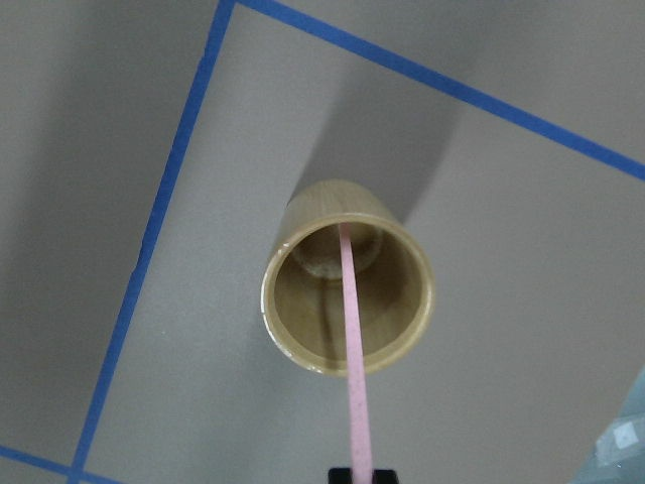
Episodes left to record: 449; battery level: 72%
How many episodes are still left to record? 449 episodes
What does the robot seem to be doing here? Putting a stick in a cup
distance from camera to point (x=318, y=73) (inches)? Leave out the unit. 12.4
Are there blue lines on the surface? Yes, there are
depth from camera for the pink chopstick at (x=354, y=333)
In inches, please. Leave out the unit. 7.7
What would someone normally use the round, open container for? A cup like this is normally used for holding drinks or small items.
